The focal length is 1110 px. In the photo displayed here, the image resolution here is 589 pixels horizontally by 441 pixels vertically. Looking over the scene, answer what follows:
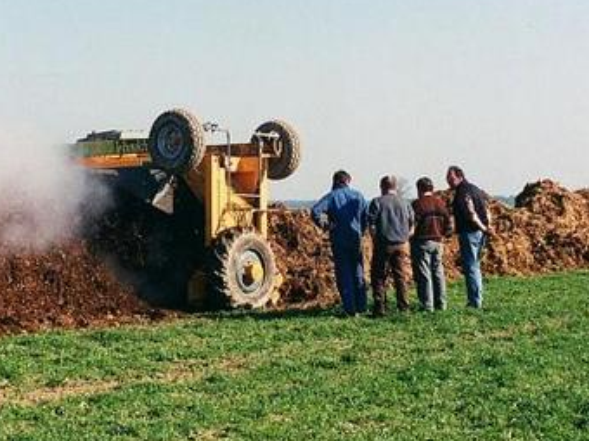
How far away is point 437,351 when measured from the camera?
13630 millimetres

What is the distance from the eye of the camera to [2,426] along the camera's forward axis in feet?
32.5

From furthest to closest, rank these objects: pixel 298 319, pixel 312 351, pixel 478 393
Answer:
pixel 298 319, pixel 312 351, pixel 478 393

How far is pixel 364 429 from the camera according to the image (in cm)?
983

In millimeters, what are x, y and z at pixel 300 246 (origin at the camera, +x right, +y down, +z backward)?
(112, 543, -23632)

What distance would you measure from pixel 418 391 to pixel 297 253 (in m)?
12.2

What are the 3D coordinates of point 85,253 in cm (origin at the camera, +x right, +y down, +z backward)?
(-347, 56, -1831)

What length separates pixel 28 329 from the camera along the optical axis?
636 inches

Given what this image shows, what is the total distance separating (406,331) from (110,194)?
20.5 ft

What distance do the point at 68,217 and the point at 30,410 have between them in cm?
848

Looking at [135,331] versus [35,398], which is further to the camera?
[135,331]

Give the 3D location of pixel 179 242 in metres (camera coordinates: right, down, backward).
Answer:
(-1.97, 0.39, -19.02)

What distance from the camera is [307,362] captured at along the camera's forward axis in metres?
13.1

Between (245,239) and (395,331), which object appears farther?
(245,239)

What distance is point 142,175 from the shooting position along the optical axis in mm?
18957

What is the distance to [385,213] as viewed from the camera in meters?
17.3

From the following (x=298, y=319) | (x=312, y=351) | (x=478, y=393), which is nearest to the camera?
(x=478, y=393)

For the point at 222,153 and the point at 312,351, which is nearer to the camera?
the point at 312,351

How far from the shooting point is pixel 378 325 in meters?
16.0

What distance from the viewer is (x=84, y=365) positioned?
13006 millimetres

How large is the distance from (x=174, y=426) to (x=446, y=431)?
2320 mm

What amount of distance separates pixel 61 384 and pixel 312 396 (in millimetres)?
2855

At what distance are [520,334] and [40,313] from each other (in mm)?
6977
